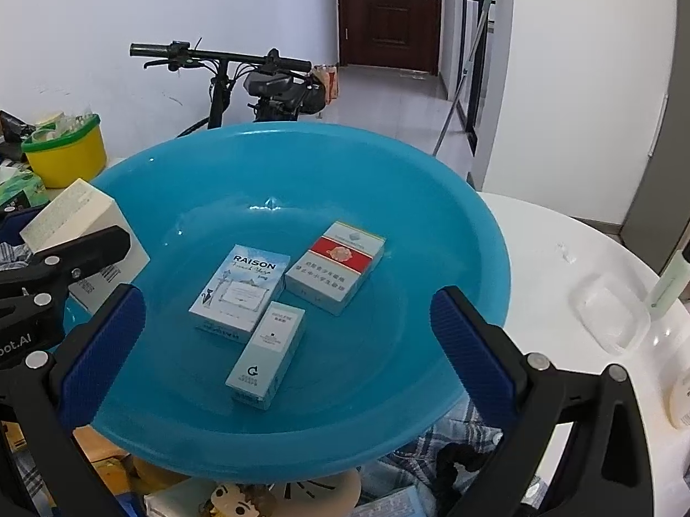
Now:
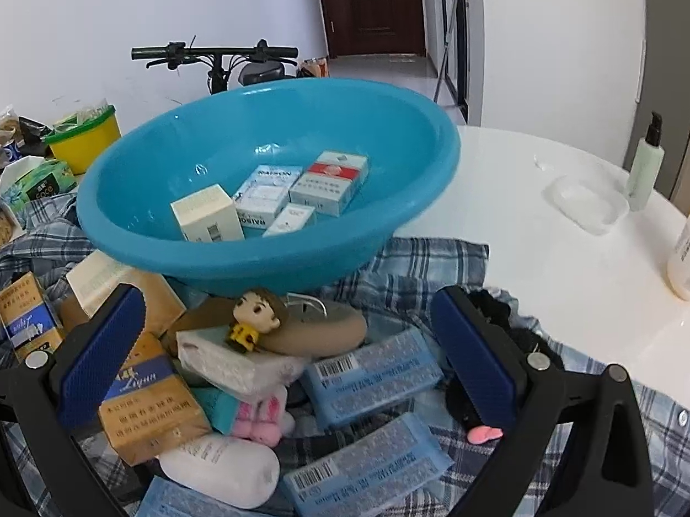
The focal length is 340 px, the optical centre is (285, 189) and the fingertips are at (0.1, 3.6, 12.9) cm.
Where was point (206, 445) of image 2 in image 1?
out of view
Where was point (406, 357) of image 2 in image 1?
out of view
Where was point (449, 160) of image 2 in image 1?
[500, 296]
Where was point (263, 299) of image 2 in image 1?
[248, 501]
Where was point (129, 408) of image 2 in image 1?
out of view
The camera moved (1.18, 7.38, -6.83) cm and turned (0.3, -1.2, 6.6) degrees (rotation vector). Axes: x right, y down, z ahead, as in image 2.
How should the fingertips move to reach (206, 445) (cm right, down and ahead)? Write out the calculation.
Match in image 1: out of view, so can't triangulate
Depth ≈ 13.1 cm
Right of the camera ≈ -3.9 cm
Down from the camera ≈ 12.8 cm
Offset = (right, down, depth) - fingertips = (-3.9, 12.8, 13.1) - (0.1, 3.6, 12.9) = (-4.0, 9.2, 0.2) cm
Would closing now pinch that exact spot? no
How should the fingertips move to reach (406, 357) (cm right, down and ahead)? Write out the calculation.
Match in image 1: out of view, so can't triangulate
Depth ≈ 17.7 cm
Right of the camera ≈ 7.3 cm
Down from the camera ≈ 10.1 cm
Offset = (right, down, depth) - fingertips = (7.3, 10.1, 17.7) - (0.1, 3.6, 12.9) = (7.2, 6.5, 4.8) cm
Would closing now pinch that exact spot? no
